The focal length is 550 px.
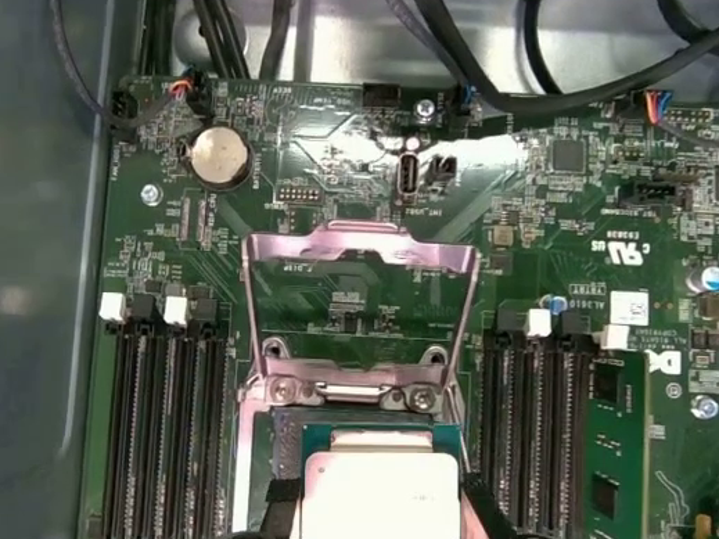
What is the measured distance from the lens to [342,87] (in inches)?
7.76

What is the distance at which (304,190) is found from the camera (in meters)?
0.19

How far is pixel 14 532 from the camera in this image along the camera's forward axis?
15.1 centimetres

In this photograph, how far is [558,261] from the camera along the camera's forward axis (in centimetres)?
19.3

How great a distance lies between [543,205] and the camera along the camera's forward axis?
7.66 inches

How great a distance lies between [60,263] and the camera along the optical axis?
0.552 ft

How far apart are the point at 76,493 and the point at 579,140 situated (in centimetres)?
21.3

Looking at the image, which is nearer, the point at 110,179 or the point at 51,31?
the point at 51,31

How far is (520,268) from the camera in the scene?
0.630 ft

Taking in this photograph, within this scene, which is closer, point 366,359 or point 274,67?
point 366,359

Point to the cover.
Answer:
[360, 245]

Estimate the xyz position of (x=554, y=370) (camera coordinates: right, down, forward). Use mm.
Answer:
(65, 34, 184)

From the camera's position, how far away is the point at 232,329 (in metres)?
0.19

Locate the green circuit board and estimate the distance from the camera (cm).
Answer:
[323,146], 19.5 cm

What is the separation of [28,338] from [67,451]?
0.05 m

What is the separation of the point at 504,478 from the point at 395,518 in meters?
0.05

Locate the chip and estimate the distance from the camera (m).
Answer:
(374, 527), 0.145 m

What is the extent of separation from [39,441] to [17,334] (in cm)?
3.7

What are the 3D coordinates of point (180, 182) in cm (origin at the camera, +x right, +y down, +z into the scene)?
(-6.3, -3.1, 19.3)

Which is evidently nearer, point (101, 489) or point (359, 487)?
point (359, 487)
